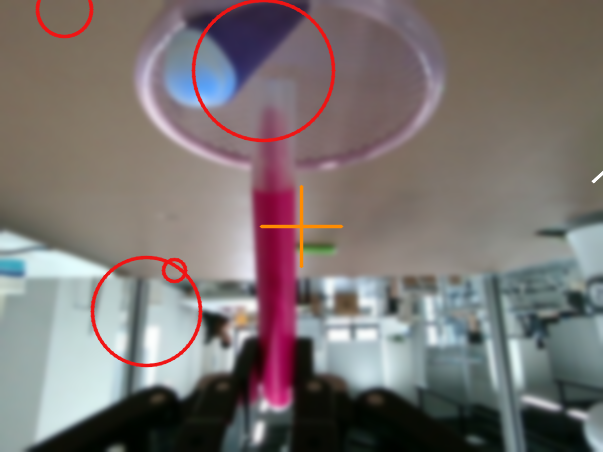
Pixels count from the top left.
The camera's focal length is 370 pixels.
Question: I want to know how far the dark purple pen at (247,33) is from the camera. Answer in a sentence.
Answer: The distance from the camera to the dark purple pen at (247,33) is 82 millimetres.

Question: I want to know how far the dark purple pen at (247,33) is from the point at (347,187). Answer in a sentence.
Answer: Going straight from the dark purple pen at (247,33) to the point at (347,187) covers 363 millimetres.

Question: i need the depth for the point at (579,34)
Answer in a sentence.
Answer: The point at (579,34) is at a depth of 214 millimetres.

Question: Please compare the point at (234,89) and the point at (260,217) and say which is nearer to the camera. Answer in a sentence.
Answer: Out of the point at (234,89) and the point at (260,217), closest to the camera is the point at (234,89).

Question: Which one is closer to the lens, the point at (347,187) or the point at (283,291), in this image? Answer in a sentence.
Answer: Out of the point at (347,187) and the point at (283,291), closest to the camera is the point at (283,291).

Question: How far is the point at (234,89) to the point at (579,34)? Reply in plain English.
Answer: Straight-line distance, the point at (234,89) to the point at (579,34): 239 millimetres.

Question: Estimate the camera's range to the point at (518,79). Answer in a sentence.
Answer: Looking through the camera, the point at (518,79) is about 251 millimetres away.

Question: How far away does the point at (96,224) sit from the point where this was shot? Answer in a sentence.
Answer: The point at (96,224) appears at a camera distance of 571 millimetres.

